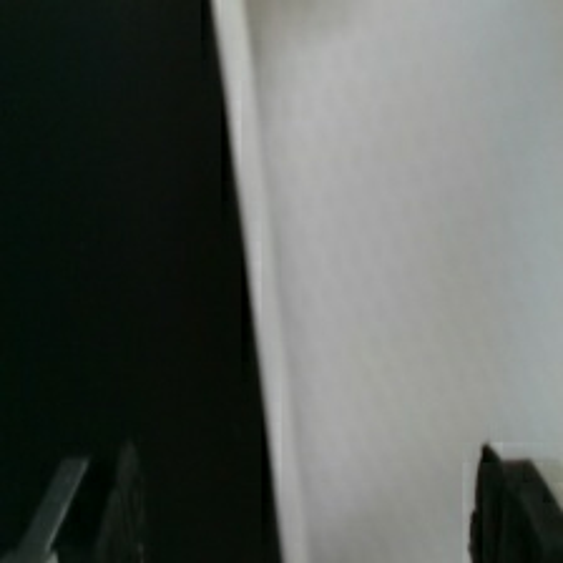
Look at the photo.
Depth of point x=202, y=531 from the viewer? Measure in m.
Its depth is about 0.14 m.

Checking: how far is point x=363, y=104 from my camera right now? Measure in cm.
It's about 13 cm away.

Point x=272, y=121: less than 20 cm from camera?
Yep

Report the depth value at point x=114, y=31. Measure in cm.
Its depth is about 12 cm.

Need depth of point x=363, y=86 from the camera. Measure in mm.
Depth: 129 mm.

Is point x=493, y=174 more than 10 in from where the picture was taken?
Nope

